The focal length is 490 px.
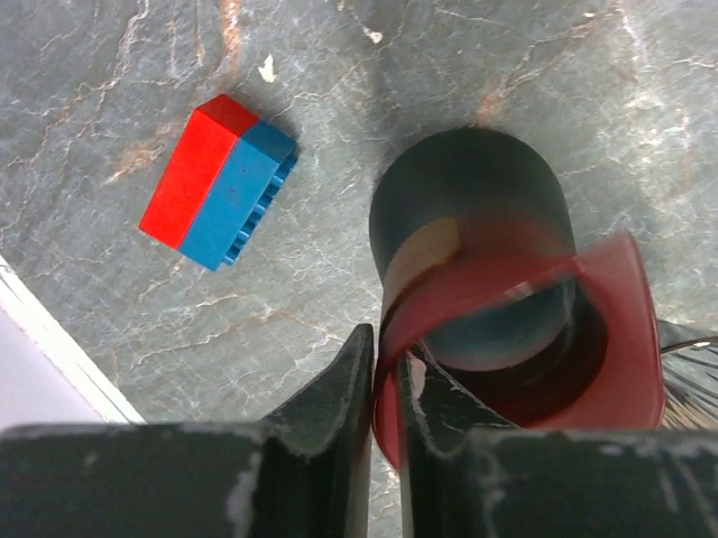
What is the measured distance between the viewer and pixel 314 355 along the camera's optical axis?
0.942ft

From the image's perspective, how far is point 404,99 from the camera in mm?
210

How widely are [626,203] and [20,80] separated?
28.2 centimetres

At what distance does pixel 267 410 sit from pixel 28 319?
0.501 ft

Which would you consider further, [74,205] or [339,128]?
[74,205]

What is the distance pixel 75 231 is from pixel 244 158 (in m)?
0.122

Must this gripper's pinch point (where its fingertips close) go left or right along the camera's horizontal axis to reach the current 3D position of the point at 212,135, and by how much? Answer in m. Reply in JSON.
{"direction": "left", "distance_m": 0.065}

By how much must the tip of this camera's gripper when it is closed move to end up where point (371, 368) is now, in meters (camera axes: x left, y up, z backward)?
(0.004, -0.005, 0.029)

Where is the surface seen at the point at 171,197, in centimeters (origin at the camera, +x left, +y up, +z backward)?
(7.9, 3.0, -21.0)

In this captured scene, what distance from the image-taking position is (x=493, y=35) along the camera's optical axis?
0.634 ft

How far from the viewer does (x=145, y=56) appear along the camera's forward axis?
21.3 centimetres

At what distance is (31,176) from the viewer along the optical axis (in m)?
0.248

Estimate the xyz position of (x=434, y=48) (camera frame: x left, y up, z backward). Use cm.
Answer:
(-3.1, 9.1, -19.8)

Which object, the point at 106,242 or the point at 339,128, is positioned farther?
the point at 106,242

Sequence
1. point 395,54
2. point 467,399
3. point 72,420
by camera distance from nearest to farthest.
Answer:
1. point 467,399
2. point 395,54
3. point 72,420

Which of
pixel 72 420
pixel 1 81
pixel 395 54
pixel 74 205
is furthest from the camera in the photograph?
pixel 72 420

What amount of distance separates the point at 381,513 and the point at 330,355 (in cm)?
15.3

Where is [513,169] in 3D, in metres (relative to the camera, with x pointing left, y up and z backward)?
(-0.064, 0.041, -0.199)

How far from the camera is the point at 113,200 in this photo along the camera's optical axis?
0.819ft

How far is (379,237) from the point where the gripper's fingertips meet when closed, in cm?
7.3

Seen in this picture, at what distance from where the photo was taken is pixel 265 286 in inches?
10.48

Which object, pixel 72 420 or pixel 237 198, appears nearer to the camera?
pixel 237 198

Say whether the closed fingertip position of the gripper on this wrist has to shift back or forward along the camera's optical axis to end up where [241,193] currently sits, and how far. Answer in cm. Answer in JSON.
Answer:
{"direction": "forward", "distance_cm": 5.7}

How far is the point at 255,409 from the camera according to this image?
0.315 metres

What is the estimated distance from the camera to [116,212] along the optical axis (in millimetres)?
253

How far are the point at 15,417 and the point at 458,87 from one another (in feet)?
1.150

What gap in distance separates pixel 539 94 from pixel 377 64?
0.070 m
